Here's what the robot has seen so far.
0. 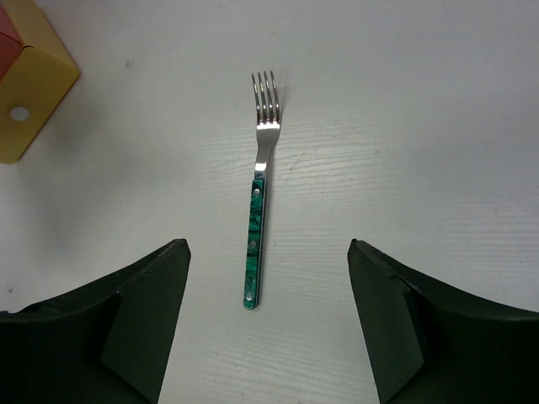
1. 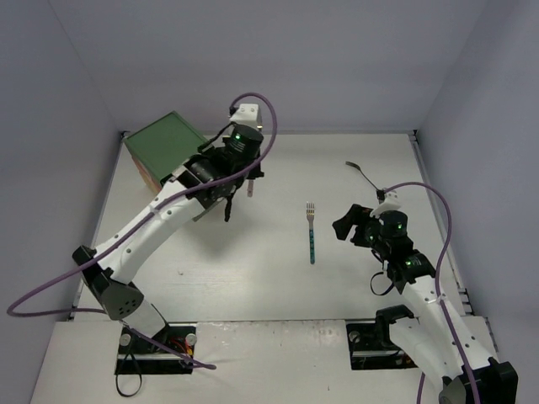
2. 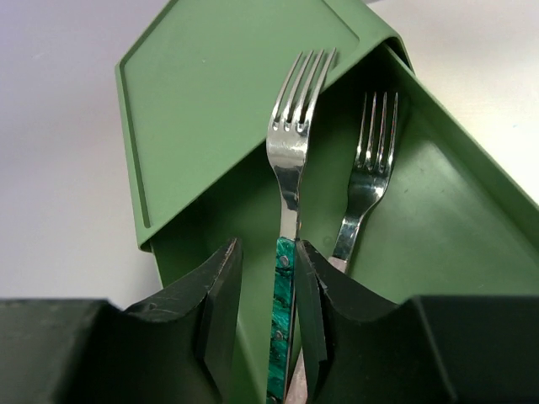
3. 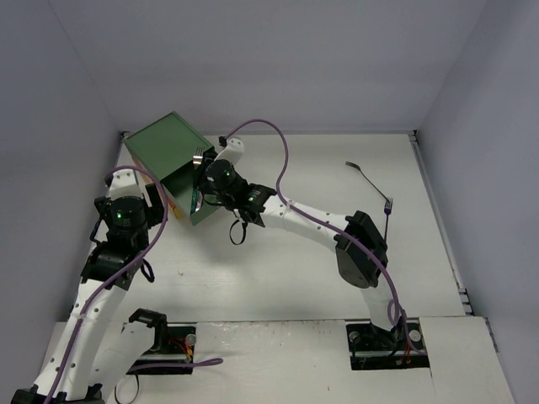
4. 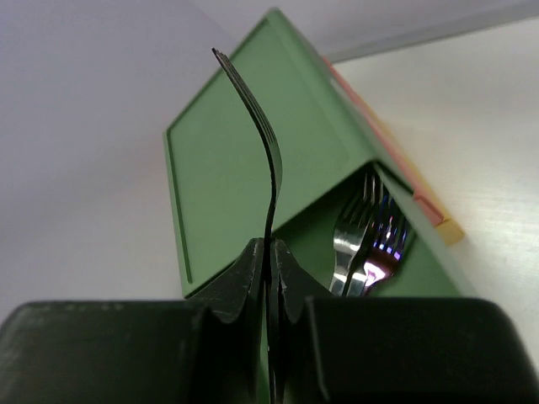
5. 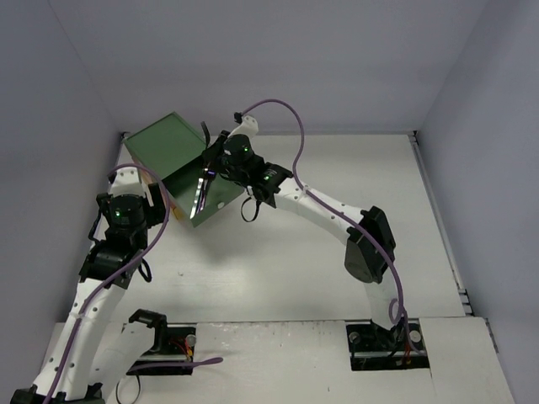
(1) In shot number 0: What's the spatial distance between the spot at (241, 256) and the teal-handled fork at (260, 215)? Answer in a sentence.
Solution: From the spot at (241, 256) to the teal-handled fork at (260, 215) it is 4.5 cm.
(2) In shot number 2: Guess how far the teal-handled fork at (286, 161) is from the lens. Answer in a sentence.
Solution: Seen from the camera, the teal-handled fork at (286, 161) lies at a depth of 15.8 cm.
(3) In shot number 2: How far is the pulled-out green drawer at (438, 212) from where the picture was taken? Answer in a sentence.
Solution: The pulled-out green drawer at (438, 212) is at a depth of 17.8 cm.
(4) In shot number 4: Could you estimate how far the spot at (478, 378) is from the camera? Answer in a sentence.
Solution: The camera is separated from the spot at (478, 378) by 2.8 cm.
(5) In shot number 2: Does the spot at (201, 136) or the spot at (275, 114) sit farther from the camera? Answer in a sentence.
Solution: Of the spot at (201, 136) and the spot at (275, 114), the more remote from the camera is the spot at (201, 136).
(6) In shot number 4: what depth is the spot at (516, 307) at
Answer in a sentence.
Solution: The range from the camera to the spot at (516, 307) is 29.6 cm.
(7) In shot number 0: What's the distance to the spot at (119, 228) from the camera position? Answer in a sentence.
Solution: The spot at (119, 228) sits 38.4 cm from the camera.
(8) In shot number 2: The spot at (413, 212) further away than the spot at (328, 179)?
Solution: nope
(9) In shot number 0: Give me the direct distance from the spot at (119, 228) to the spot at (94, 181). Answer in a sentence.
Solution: As the crow flies, the spot at (119, 228) to the spot at (94, 181) is 8.0 cm.
